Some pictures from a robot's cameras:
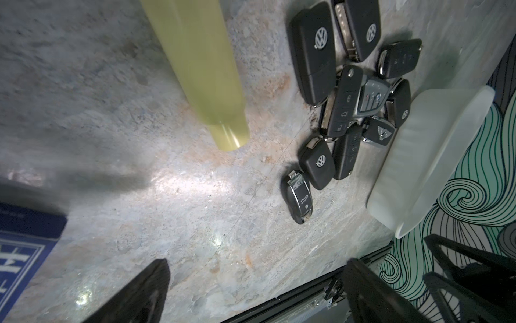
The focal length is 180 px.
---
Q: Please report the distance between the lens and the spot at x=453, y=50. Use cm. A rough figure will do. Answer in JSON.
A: {"value_cm": 29}
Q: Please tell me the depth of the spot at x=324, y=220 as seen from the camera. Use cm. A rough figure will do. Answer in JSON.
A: {"value_cm": 28}
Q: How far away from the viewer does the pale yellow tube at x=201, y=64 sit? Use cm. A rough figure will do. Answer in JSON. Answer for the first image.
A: {"value_cm": 8}
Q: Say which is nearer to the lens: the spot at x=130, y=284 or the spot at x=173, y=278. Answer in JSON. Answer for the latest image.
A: {"value": "spot at x=130, y=284"}
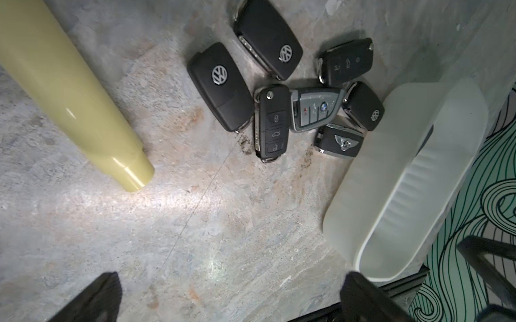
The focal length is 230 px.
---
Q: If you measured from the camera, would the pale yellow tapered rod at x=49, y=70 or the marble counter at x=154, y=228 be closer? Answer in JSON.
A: {"value": "pale yellow tapered rod"}
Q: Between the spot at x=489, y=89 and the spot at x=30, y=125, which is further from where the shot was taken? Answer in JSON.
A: {"value": "spot at x=489, y=89"}
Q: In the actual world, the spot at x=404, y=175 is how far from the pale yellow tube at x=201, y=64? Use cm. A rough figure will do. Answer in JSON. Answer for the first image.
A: {"value_cm": 34}
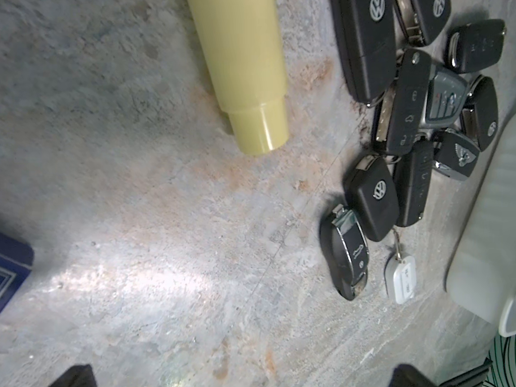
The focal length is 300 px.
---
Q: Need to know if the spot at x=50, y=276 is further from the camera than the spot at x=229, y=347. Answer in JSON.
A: {"value": false}
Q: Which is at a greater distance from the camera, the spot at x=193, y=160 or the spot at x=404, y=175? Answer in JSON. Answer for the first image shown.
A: {"value": "spot at x=404, y=175"}
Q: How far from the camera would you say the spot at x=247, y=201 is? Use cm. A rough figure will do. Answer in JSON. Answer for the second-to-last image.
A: {"value_cm": 24}
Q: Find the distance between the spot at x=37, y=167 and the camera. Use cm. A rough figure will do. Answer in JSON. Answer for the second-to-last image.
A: {"value_cm": 13}
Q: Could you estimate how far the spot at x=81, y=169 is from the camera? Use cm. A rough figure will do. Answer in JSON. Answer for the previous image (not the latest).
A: {"value_cm": 14}
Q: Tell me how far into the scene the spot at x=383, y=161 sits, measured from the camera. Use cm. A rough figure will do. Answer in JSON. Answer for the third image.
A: {"value_cm": 21}
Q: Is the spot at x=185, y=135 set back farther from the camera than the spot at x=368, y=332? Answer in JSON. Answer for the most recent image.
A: {"value": false}
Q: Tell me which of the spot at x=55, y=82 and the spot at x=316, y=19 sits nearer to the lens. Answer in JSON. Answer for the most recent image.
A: {"value": "spot at x=55, y=82"}
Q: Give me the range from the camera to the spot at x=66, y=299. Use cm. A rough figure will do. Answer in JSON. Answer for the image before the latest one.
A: {"value_cm": 17}
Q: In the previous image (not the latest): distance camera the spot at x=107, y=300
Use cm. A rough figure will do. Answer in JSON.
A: {"value_cm": 8}
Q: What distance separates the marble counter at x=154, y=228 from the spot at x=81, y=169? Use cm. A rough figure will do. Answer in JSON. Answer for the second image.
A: {"value_cm": 8}
